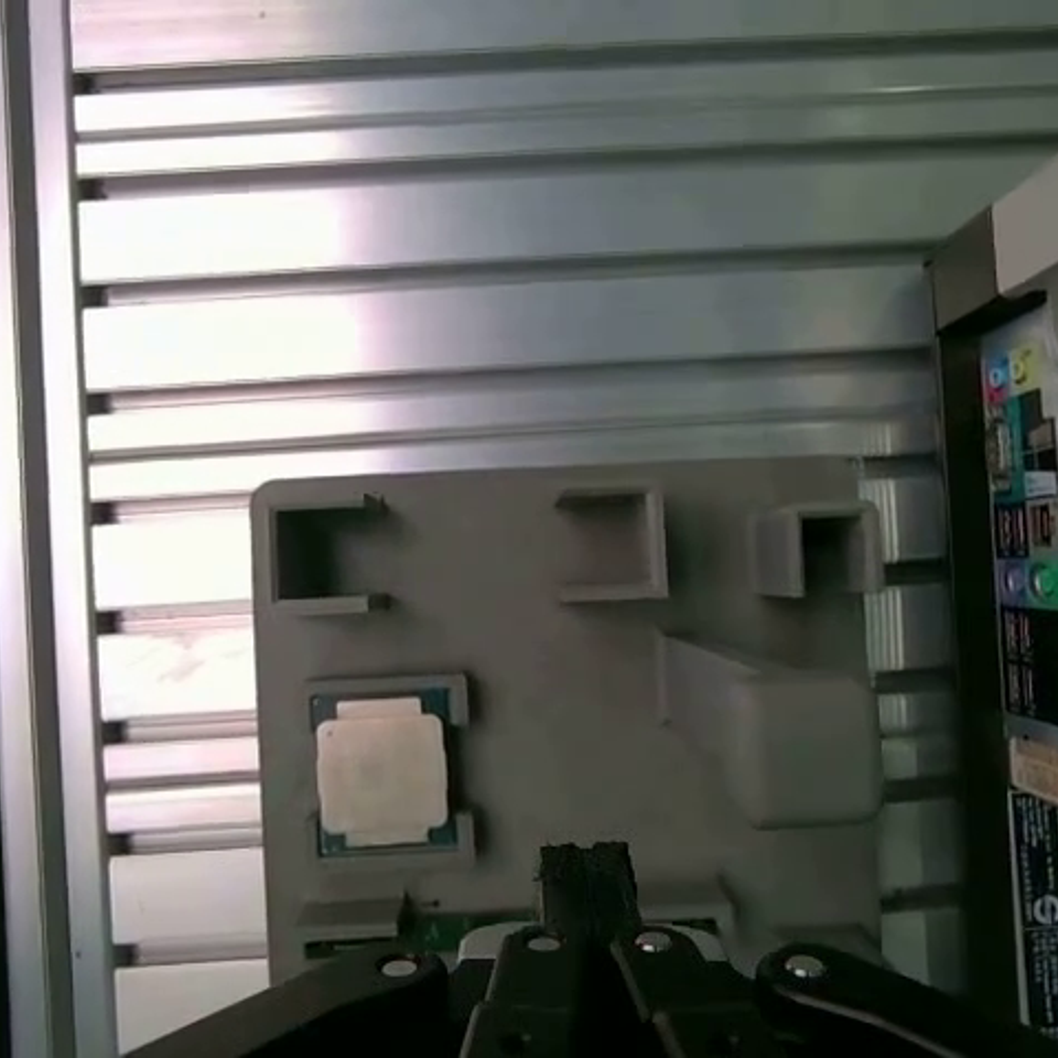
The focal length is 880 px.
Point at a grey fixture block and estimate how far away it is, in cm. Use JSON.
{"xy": [827, 549], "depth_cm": 30.0}
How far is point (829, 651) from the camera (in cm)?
31.4
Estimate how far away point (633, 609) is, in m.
0.312
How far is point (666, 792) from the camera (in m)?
0.310
